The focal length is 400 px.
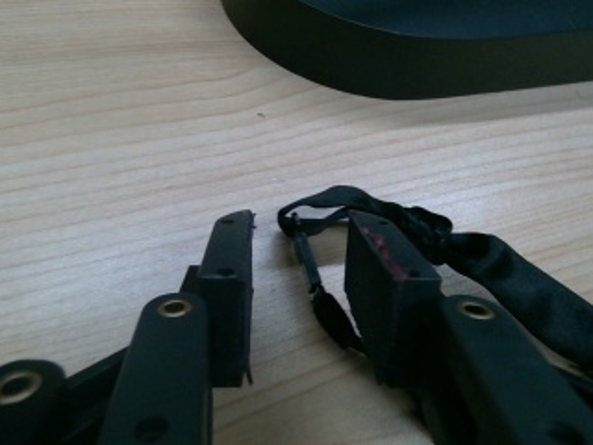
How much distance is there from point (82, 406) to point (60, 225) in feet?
0.245

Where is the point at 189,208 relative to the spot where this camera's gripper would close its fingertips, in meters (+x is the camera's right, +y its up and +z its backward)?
(-0.035, 0.012, -0.015)

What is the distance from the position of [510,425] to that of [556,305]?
0.205ft

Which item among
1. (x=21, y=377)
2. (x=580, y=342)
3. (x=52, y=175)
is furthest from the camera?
(x=52, y=175)

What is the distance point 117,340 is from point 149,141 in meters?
0.070

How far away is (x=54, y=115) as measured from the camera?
5.45 inches

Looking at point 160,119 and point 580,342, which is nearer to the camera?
point 580,342

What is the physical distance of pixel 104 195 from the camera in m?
0.126

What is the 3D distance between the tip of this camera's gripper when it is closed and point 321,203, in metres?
0.018

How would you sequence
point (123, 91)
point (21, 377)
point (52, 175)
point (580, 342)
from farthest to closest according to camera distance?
point (123, 91) → point (52, 175) → point (580, 342) → point (21, 377)

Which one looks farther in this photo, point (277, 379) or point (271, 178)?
point (271, 178)

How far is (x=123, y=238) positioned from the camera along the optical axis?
0.120 m

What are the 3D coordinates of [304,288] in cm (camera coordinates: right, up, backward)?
(0.2, -2.0, -12.2)

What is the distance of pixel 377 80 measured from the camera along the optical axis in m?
0.160

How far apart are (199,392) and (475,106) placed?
16.7cm

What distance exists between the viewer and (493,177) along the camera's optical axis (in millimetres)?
157

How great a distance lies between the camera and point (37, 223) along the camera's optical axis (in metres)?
0.118

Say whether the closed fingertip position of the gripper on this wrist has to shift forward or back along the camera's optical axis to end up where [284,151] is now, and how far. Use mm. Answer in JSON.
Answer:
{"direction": "forward", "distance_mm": 33}

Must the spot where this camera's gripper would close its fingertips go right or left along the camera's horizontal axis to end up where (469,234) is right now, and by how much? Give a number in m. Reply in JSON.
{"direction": "right", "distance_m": 0.046}

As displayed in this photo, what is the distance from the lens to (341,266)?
127 millimetres

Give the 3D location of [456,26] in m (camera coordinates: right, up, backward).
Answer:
(0.077, 0.095, -0.202)

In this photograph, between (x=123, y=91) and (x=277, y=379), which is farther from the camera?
(x=123, y=91)

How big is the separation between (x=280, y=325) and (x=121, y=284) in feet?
0.157

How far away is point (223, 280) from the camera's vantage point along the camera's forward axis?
7.3 centimetres

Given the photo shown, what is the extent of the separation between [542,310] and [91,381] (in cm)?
10.0

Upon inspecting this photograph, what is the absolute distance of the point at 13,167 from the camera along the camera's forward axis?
0.126 m

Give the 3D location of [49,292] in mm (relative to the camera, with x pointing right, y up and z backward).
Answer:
(-70, -20, -108)
